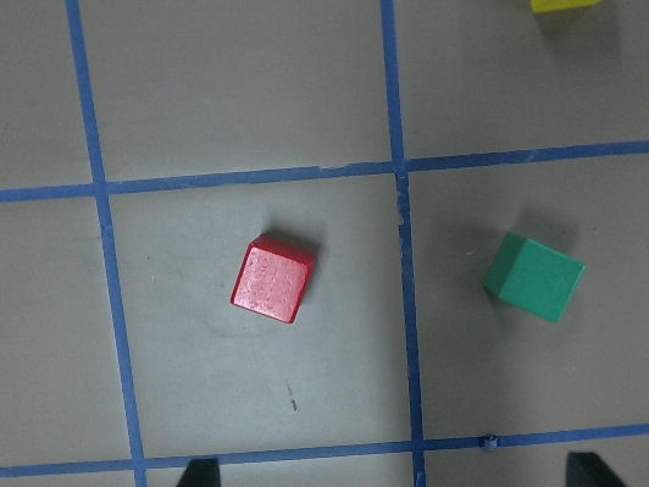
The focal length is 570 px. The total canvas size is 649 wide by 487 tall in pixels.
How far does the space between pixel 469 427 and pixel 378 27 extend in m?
0.331

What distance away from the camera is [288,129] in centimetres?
44.4

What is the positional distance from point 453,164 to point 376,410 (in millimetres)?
213

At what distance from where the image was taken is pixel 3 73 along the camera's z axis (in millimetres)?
446

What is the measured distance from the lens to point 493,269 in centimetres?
44.1

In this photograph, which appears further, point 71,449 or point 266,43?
point 71,449

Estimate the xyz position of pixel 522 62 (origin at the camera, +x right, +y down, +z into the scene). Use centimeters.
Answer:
(15.1, -13.8, 43.1)

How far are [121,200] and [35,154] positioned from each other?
7.4 centimetres

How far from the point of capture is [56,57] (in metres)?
0.443

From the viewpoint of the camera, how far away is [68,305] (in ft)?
1.535

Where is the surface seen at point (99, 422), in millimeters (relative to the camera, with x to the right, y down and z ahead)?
(-190, 152, 481)

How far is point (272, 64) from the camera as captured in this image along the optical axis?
1.437 ft

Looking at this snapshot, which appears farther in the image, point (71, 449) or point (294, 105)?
point (71, 449)

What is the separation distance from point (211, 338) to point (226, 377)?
0.036 meters

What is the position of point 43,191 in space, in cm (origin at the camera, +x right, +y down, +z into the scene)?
(-22.2, -4.1, 45.6)

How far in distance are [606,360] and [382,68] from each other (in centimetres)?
30.0

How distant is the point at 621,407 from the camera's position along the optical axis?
0.464 meters

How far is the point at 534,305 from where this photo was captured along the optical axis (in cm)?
40.5

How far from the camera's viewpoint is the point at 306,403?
0.472m

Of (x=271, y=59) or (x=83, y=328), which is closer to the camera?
(x=271, y=59)

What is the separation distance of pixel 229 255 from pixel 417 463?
0.238m
